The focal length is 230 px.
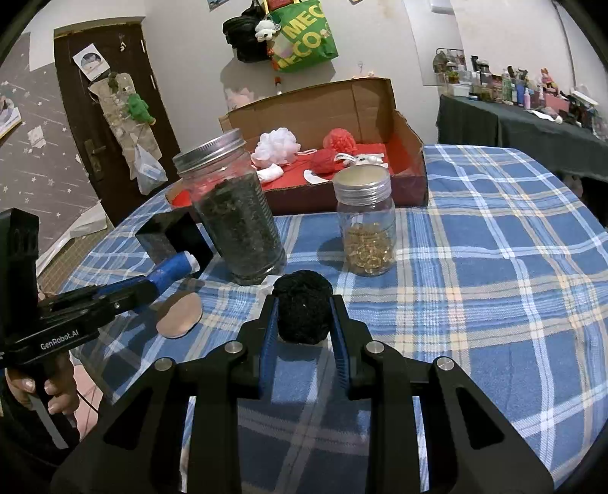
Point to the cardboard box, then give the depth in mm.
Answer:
[414,167], 205 mm

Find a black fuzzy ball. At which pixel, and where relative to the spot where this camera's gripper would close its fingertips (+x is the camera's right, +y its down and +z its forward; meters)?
[303, 306], offset (0.000, -0.005, -0.018)

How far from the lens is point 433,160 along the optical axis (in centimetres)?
32.0

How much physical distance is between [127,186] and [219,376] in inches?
62.21

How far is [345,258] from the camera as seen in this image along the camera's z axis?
0.673 feet

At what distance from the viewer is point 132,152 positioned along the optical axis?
3.665 ft

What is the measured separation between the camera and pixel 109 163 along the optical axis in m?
1.001

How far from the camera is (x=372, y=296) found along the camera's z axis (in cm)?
16.4

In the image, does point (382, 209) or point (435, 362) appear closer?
point (435, 362)

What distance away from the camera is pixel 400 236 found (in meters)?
0.206

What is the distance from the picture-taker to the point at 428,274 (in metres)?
0.163

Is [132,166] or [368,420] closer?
[368,420]

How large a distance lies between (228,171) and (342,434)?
0.176 metres

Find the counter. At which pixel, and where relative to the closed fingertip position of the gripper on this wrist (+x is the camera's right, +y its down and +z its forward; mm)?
(494,266), offset (156, -17, 14)

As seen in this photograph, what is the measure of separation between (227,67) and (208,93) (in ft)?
0.753

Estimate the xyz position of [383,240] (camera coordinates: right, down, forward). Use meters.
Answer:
(0.059, -0.001, 0.165)

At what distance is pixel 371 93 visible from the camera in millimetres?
371

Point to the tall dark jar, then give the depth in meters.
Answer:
[238,213], 0.166 meters

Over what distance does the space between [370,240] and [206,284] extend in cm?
15.7

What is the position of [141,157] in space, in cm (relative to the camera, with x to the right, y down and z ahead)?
(-99.5, -52.5, 113.3)

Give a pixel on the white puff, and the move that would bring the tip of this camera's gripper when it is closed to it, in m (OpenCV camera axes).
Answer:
(276,143), offset (-0.048, -0.218, 0.274)

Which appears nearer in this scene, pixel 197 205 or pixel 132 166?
pixel 197 205
